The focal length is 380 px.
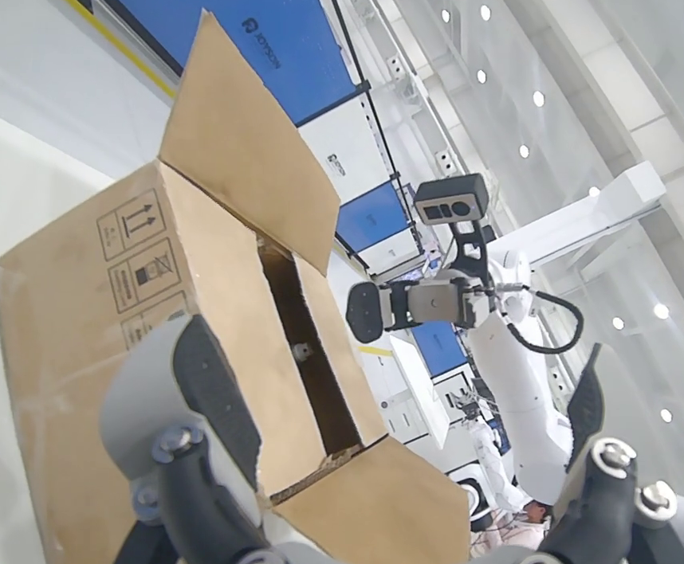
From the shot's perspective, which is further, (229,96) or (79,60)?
(79,60)

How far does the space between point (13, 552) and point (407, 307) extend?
341 millimetres

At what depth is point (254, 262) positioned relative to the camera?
35.6 centimetres

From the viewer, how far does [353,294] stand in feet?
1.194

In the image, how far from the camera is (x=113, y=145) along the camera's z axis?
1720 millimetres

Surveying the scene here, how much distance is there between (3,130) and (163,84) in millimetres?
2399

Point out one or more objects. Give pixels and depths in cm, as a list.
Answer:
- box [120,322]: 26.1 cm

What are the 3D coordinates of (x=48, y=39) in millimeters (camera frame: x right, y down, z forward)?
(-1141, -939, 1656)

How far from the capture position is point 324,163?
146.00 inches

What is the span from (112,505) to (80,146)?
163.2 centimetres

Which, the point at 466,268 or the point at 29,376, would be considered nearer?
the point at 29,376

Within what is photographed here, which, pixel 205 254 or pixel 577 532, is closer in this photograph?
pixel 577 532

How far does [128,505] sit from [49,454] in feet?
0.236

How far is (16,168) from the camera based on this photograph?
38.6cm

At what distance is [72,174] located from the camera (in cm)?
44.5

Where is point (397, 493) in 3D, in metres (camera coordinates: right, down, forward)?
(0.045, 0.176, 0.296)

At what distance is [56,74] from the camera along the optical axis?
159.6cm

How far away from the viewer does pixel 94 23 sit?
80.52 inches
